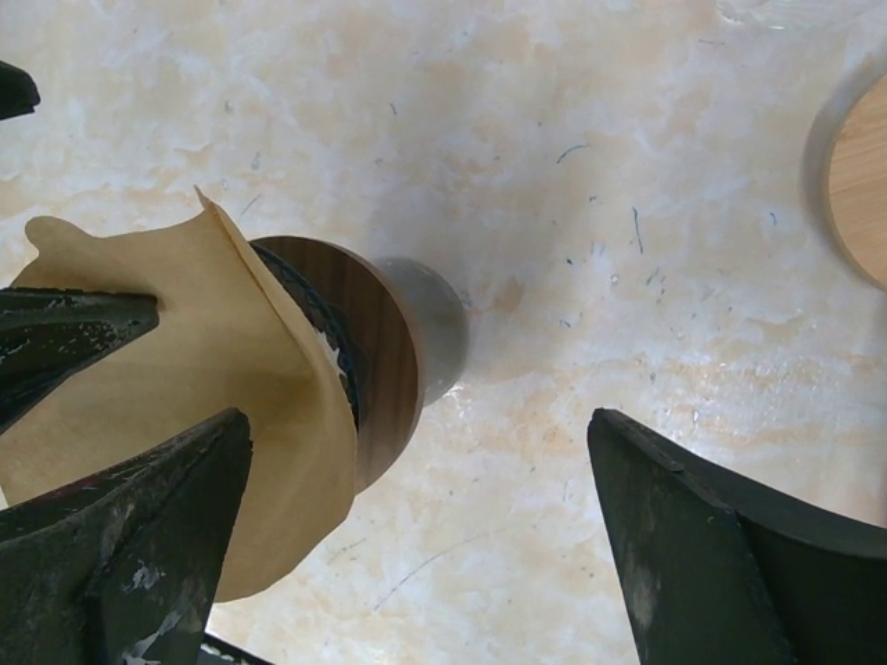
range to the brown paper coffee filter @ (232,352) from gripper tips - 6 cm.
